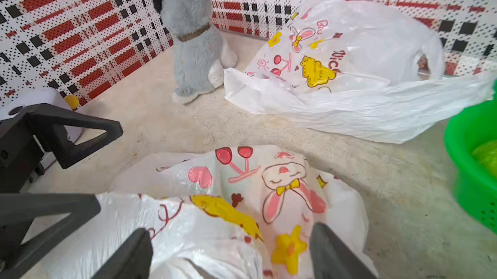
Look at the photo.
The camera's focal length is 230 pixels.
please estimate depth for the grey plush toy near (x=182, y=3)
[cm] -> Looking through the camera, the grey plush toy near (x=182, y=3) is about 46.6cm away.
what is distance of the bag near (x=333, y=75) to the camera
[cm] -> The distance from the camera to the bag near (x=333, y=75) is 42.4cm.
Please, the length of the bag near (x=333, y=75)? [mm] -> The true length of the bag near (x=333, y=75), not its pixel size, is 396mm.
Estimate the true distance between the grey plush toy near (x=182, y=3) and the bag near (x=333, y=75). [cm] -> Taking depth into account, the grey plush toy near (x=182, y=3) and the bag near (x=333, y=75) are 31.8cm apart.
